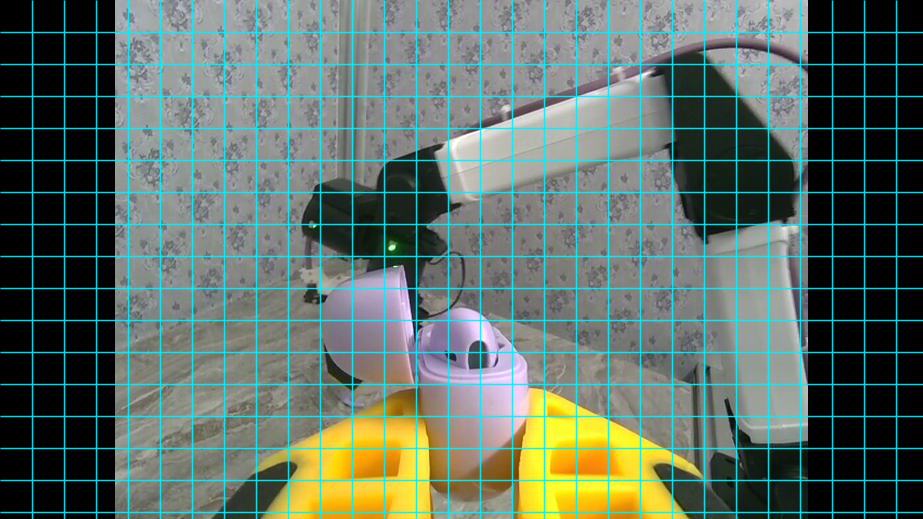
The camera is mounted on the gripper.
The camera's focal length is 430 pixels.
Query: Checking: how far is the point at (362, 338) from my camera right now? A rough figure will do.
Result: About 75 millimetres
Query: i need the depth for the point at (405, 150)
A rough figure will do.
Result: About 837 millimetres
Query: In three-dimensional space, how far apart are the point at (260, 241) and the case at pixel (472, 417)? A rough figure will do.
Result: About 777 millimetres
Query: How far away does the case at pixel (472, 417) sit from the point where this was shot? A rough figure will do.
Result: About 71 millimetres
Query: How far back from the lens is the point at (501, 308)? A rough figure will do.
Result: About 847 millimetres
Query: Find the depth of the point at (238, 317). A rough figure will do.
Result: About 663 millimetres
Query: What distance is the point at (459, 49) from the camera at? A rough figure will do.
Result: About 732 millimetres
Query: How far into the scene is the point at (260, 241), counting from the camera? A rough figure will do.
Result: About 752 millimetres
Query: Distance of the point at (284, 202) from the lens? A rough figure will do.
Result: About 778 millimetres
